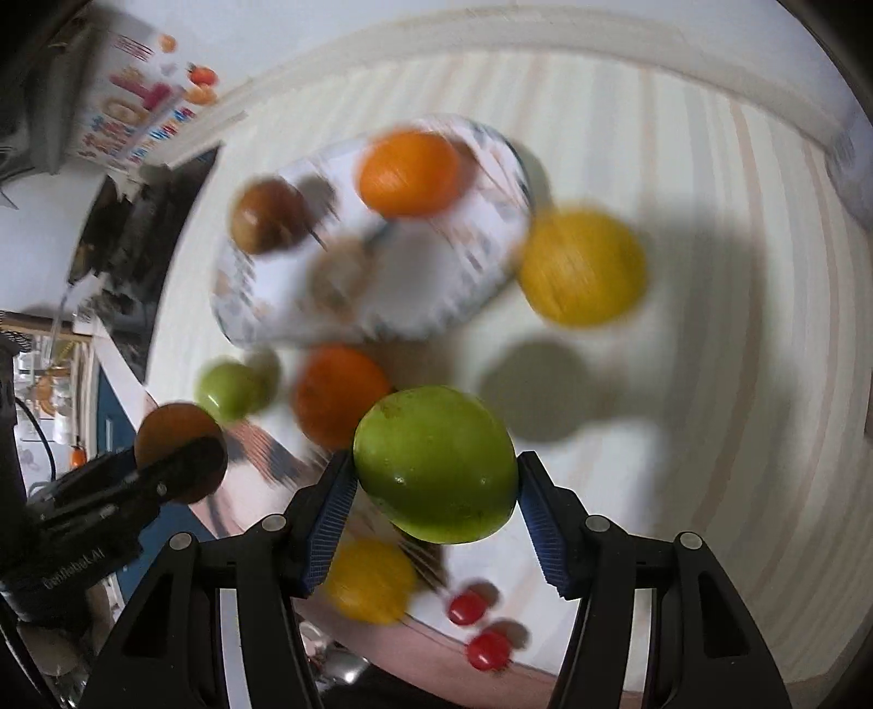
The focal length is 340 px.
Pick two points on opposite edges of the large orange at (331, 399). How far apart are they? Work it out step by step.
Physical span ~ 5.7 cm
Edges: (305, 435), (364, 354)
Span in pixels = sqrt((364 - 305)**2 + (435 - 354)**2) = 100 px
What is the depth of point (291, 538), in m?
0.074
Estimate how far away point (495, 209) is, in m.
0.181
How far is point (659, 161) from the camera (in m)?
0.156
